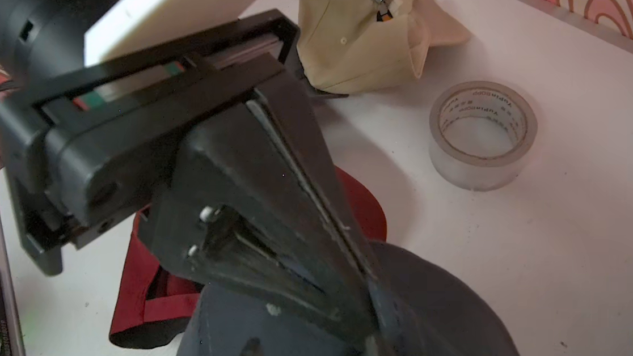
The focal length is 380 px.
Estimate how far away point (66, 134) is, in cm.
8.4
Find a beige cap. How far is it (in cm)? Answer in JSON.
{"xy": [361, 52], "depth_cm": 40.6}
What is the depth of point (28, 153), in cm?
8.4
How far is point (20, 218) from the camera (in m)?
0.11
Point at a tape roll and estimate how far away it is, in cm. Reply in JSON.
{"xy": [493, 102], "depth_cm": 40.5}
